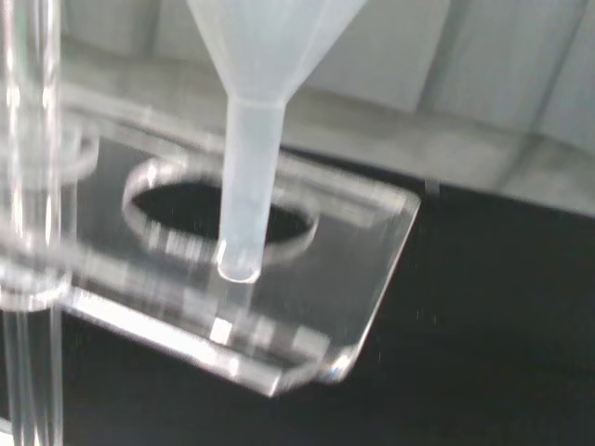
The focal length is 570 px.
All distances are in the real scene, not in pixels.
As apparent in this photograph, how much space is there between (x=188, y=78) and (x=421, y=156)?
463mm

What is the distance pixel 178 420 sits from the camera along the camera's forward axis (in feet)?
1.019

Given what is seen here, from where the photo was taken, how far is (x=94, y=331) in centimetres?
35.9

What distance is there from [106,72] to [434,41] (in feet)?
1.990

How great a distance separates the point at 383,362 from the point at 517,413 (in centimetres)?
8.9

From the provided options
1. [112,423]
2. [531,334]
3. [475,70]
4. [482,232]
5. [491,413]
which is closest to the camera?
[112,423]

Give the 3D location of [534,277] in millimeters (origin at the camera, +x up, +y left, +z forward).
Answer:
(-49, -214, 525)

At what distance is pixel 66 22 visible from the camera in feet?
3.397

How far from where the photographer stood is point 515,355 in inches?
16.46

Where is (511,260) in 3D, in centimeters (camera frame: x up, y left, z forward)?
(-3.5, -20.2, 54.6)

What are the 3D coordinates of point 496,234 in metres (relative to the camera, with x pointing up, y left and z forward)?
(-0.011, -0.203, 0.588)

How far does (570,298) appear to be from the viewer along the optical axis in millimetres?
504

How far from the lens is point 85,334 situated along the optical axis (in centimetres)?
35.5

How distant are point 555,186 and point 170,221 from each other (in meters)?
0.833

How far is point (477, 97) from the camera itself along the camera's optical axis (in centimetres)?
99.0

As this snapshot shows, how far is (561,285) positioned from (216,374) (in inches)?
13.34

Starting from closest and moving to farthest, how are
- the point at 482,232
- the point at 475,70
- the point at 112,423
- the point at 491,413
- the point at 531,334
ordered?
the point at 112,423, the point at 491,413, the point at 531,334, the point at 482,232, the point at 475,70

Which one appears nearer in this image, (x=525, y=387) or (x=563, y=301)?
(x=525, y=387)

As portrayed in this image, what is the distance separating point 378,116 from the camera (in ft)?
3.436

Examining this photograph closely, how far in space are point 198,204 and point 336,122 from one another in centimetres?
59.5

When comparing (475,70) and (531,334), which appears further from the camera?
(475,70)

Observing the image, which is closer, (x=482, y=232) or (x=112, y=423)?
(x=112, y=423)

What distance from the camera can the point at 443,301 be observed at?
1.514 ft
